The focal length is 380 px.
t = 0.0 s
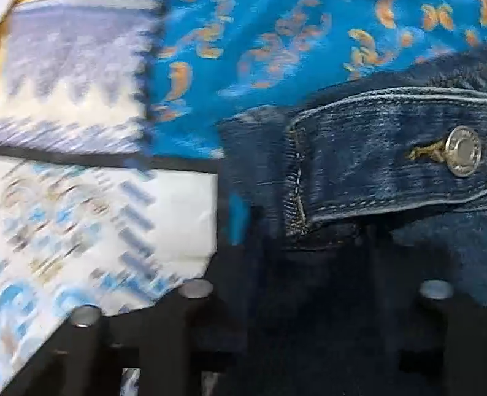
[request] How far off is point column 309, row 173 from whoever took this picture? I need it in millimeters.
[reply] Its depth is about 124 mm.
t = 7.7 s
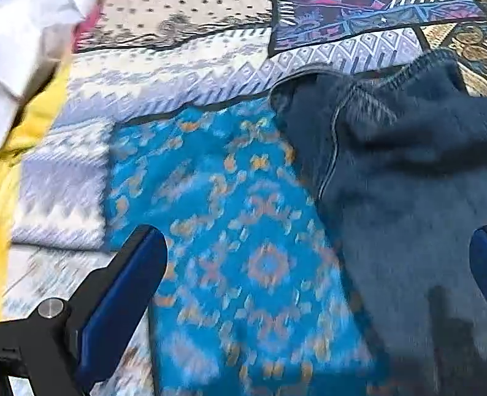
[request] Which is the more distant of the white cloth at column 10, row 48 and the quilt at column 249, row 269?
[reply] The white cloth, by depth.
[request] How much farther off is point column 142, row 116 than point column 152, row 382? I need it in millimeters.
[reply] 56 mm farther.
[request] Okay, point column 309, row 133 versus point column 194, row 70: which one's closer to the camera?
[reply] Point column 309, row 133 is closer to the camera.
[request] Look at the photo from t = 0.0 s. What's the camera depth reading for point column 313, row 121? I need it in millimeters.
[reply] Close to 126 mm.
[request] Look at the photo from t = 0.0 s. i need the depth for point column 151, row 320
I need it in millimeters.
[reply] About 78 mm.
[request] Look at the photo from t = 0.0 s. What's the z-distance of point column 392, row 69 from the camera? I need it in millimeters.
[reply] I'd say 136 mm.
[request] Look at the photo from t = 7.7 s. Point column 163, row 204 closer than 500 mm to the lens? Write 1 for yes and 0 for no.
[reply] 1
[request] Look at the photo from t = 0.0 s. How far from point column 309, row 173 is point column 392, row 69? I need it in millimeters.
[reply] Approximately 59 mm.
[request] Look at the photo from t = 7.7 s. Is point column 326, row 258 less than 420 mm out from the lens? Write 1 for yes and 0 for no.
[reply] 1
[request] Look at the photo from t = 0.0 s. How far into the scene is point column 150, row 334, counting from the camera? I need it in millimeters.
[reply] Approximately 74 mm.
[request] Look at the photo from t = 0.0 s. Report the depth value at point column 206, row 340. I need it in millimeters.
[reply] The camera is 76 mm from point column 206, row 340.
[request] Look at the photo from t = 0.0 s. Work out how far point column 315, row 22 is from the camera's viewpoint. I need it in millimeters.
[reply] It's 139 mm away.
